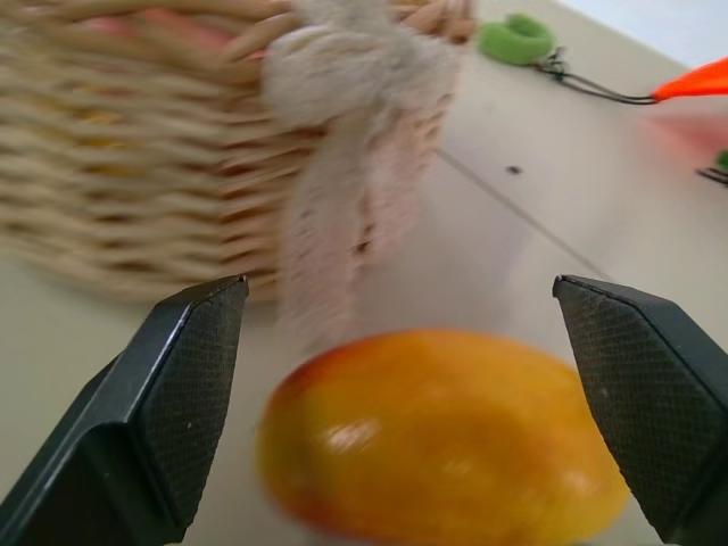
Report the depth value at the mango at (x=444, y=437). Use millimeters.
100 millimeters.
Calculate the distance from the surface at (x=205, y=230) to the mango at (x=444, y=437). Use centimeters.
I get 8.5 centimeters.
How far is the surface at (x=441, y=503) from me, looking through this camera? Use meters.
0.095 meters, roughly.
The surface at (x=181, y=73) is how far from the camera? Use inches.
It's roughly 3.8 inches from the lens.
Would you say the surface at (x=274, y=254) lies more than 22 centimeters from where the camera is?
No
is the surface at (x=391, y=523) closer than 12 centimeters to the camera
Yes
